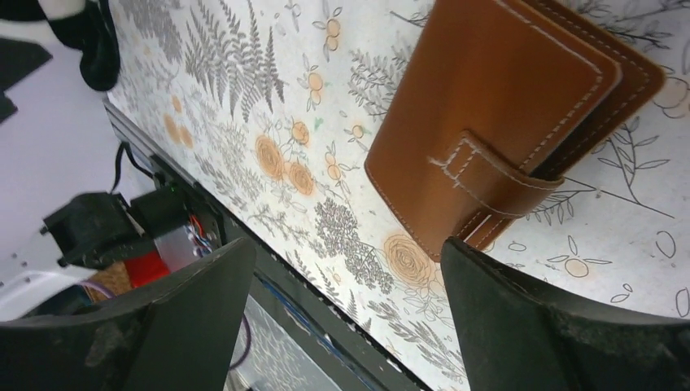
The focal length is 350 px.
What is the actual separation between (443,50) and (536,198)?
0.198 feet

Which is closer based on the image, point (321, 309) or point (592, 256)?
point (592, 256)

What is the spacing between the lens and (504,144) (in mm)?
119

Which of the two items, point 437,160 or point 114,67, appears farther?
point 114,67

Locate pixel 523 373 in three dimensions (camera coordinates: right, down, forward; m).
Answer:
(0.040, 0.040, 0.079)

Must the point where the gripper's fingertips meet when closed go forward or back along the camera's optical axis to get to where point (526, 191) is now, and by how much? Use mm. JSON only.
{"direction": "back", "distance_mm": 31}

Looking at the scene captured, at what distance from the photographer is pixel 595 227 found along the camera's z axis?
0.462 ft

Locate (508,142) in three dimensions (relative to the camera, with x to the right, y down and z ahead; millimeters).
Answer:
(54, -19, 118)

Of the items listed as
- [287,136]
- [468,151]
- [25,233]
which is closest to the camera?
[468,151]

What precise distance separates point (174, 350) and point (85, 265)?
0.417 metres

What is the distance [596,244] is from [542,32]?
92 mm

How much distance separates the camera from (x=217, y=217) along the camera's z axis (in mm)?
434

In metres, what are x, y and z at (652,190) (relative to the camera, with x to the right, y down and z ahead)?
(0.107, -0.003, 0.122)

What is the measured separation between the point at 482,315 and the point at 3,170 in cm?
78.3

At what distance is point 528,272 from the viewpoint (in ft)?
0.559

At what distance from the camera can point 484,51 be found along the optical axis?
112 mm

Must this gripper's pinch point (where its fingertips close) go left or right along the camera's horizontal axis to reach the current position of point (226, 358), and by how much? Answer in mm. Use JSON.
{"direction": "left", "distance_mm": 40}

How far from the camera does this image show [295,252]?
337 mm

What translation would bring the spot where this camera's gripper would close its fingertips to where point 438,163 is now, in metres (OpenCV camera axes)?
(0.037, -0.033, -0.008)

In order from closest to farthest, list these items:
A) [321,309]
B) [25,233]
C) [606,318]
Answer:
[606,318] < [321,309] < [25,233]

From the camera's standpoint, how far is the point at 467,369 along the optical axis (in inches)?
4.62

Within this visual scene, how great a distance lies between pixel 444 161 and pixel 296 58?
5.26 inches

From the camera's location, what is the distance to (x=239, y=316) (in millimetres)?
131

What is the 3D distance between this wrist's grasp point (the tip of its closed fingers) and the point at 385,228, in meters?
0.086

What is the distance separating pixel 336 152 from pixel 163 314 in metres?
0.170

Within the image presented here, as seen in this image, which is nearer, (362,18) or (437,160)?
(437,160)

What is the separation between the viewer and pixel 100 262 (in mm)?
413
